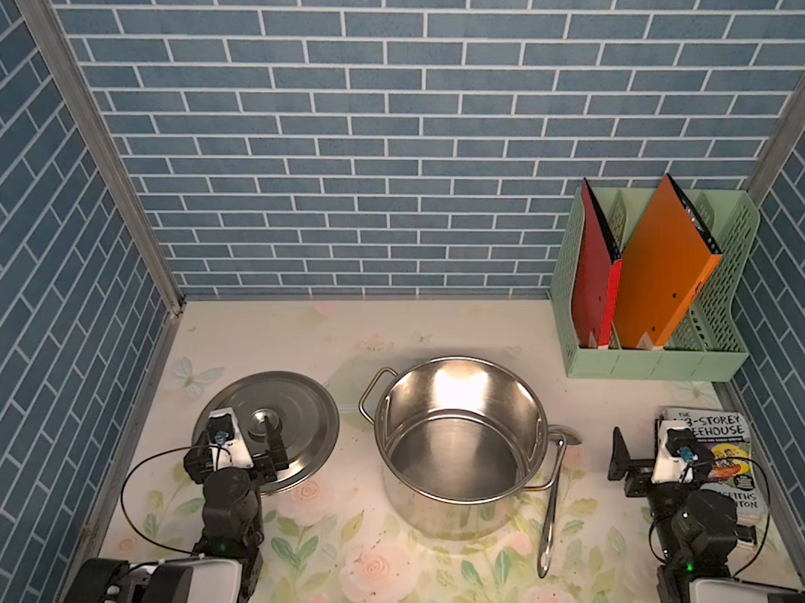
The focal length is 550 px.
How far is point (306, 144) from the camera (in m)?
0.981
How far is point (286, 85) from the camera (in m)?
0.900
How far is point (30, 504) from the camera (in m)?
0.796
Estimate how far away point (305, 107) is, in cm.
92.8
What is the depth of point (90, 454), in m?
0.948
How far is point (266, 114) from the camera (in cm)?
93.4
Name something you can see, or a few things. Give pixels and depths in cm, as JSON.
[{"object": "red folder", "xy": [595, 289], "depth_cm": 103.5}, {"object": "orange folder", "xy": [663, 267], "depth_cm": 101.9}, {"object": "green plastic file rack", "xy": [707, 342], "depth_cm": 115.2}]
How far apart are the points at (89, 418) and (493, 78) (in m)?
0.888
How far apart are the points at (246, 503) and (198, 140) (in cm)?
65.7
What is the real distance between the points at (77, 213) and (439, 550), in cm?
82.1
